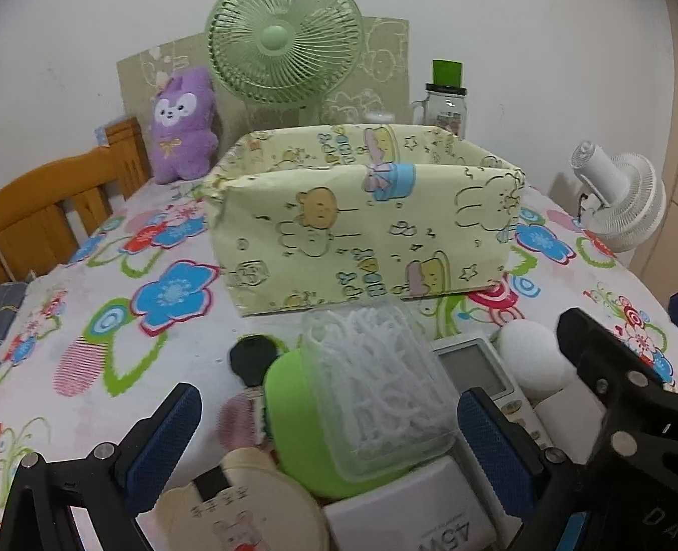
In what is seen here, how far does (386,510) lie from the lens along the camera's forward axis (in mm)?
90

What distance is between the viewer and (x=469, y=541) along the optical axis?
74 mm

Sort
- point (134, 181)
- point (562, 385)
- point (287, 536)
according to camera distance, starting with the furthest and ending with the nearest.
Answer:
point (134, 181), point (562, 385), point (287, 536)

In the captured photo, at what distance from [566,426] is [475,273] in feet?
0.401

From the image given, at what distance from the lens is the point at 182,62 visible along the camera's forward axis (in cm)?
44.7

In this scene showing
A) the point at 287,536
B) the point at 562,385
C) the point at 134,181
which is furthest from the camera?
the point at 134,181

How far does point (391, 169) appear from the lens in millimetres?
155

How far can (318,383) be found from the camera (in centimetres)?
14.3

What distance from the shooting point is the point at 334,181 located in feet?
0.500

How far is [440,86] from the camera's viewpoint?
42.5 centimetres

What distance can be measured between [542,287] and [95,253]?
1.647ft

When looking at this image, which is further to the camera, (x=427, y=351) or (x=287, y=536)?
(x=427, y=351)

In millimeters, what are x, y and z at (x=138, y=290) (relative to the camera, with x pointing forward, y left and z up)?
(241, 184, -11)

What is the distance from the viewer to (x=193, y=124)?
1.489 feet

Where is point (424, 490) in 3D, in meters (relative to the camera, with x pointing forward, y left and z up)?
(0.095, -0.034, -0.082)

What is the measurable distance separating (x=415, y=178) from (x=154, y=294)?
228 millimetres

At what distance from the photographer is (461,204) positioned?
6.70 inches

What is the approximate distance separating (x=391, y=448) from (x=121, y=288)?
27.7 centimetres

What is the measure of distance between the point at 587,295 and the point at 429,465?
23.1 centimetres

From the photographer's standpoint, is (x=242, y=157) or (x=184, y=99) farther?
(x=184, y=99)

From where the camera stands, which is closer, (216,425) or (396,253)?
(216,425)

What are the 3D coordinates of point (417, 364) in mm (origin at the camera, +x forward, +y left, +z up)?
(138, -37, -41)

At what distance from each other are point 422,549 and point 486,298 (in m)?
0.185
